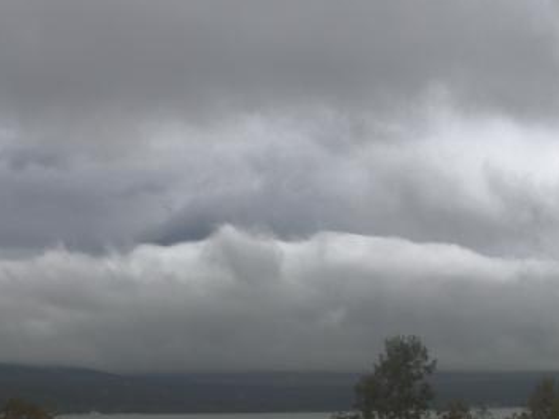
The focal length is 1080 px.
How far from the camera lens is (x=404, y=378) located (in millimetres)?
54383

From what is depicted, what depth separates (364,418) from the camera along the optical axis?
2083 inches

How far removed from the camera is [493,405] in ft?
227

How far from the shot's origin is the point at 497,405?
72.3m

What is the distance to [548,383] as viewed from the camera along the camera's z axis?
61.3m

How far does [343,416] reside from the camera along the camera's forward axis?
53679mm
